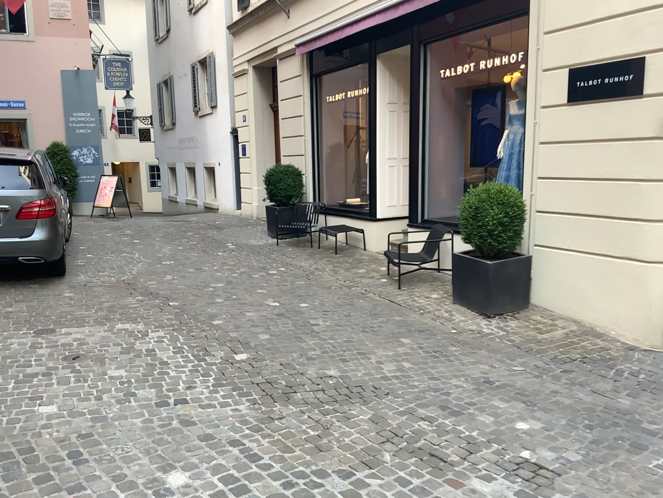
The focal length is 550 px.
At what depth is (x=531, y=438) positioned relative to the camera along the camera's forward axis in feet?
10.9

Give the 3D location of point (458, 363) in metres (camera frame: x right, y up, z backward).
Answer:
(1.12, -0.96, -4.66)

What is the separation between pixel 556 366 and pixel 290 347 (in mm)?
2324

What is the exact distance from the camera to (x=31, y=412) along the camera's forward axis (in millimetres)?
3193

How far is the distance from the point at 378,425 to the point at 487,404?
2.99ft

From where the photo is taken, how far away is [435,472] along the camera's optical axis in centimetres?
285

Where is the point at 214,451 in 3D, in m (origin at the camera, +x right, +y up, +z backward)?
(-0.58, -1.06, -2.89)

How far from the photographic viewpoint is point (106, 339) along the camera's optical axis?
4.62 metres

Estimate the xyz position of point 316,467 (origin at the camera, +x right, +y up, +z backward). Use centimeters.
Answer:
(-5, -110, -280)

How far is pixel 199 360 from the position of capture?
4.27 m

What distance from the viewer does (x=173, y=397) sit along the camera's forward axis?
11.7 ft

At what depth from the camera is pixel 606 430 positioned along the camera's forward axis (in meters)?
3.53

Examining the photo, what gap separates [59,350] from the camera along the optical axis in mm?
4305

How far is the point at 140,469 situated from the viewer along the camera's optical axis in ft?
8.79
